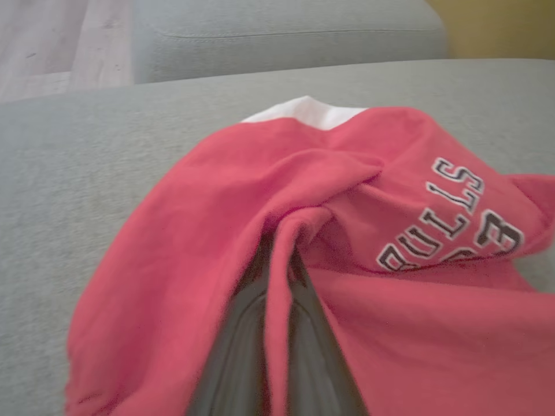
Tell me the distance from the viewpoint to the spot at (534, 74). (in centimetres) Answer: roughly 31.8 centimetres
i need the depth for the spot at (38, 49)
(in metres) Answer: roughly 0.977 metres
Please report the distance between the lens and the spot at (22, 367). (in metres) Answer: roughly 0.107 metres
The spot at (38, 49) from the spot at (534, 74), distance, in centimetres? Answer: roughly 138.7 centimetres
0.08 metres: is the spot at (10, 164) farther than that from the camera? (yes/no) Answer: yes
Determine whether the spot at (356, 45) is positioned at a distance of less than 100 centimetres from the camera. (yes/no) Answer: yes
